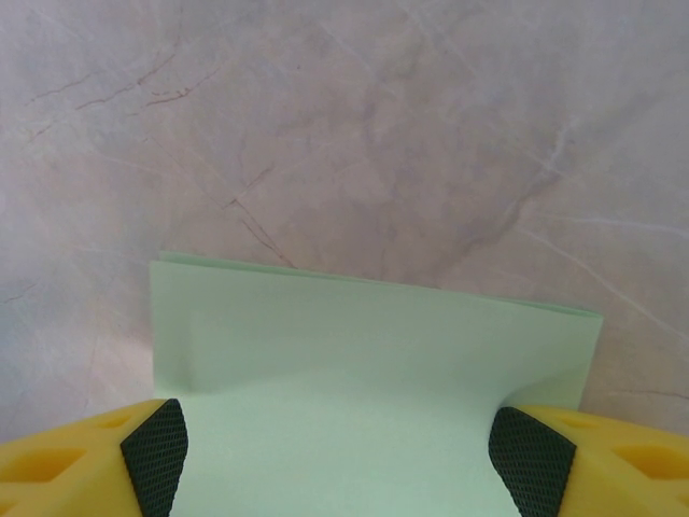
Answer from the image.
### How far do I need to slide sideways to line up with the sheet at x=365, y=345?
right by 4 mm

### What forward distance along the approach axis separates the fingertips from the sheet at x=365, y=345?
about 7 mm

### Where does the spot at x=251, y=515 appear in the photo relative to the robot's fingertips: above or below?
below

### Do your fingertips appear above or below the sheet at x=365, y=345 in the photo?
below

